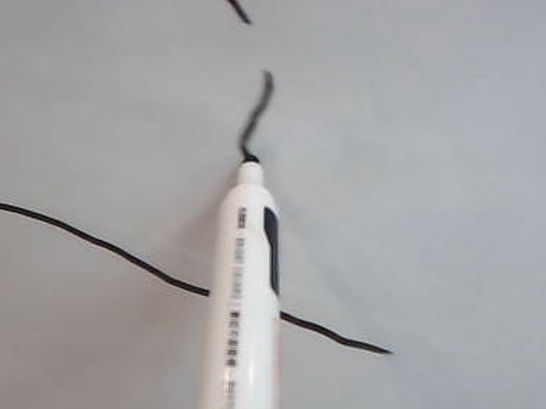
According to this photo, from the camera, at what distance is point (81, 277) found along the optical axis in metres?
0.23

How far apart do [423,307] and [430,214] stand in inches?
1.14

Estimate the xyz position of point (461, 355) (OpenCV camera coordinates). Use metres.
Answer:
(0.054, 0.043, 0.183)

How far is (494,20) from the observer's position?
0.15 m

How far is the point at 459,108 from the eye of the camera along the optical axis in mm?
159

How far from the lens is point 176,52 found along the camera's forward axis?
0.18 meters

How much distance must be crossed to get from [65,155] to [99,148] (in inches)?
0.58

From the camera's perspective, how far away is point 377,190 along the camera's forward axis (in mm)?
175

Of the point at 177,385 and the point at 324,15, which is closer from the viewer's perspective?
the point at 324,15

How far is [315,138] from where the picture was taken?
17.6cm

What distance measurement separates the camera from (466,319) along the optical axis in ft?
0.59

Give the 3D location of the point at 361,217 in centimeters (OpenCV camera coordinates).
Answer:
(2.4, 0.4, 18.0)

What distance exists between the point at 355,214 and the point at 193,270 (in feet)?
0.20

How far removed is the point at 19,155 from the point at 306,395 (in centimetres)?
12.4

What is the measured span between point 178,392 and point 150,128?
0.10 meters

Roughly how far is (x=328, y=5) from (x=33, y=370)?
18.5 centimetres

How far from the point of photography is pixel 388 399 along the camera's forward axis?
0.20 meters

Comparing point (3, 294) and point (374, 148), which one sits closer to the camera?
point (374, 148)

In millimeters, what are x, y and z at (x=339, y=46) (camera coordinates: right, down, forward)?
(17, -39, 164)

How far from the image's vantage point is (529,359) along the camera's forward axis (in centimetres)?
17.6

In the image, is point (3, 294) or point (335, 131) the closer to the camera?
point (335, 131)
